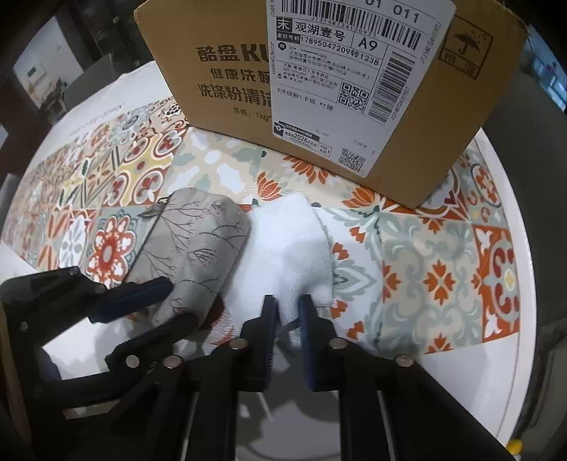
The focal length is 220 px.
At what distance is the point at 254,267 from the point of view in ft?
0.43

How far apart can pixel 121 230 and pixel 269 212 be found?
13.9 centimetres

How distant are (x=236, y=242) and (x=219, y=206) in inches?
0.94

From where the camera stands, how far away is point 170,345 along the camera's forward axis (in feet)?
0.31

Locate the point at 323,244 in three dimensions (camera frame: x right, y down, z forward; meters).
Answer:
(0.022, 0.000, 0.130)

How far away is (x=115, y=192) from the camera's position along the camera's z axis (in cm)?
17.3

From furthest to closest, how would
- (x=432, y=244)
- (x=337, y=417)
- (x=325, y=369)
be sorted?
(x=432, y=244)
(x=337, y=417)
(x=325, y=369)

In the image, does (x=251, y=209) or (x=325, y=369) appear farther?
(x=251, y=209)

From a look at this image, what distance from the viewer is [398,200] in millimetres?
137

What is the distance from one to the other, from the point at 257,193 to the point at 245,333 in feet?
0.33

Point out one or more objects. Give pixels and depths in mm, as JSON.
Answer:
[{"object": "box", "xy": [230, 71], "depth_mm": 99}, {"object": "pouch", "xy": [198, 241], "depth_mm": 118}, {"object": "white cloth", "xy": [291, 248], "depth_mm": 129}]

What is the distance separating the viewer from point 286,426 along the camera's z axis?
3.89 inches

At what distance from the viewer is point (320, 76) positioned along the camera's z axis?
0.08 metres

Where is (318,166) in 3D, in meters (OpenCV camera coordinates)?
(0.024, -0.058, 0.154)

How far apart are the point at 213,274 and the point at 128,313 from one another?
5.9 cm

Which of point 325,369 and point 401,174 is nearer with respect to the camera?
point 325,369

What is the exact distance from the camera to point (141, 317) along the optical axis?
0.13 meters

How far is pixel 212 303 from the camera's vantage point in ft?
0.40
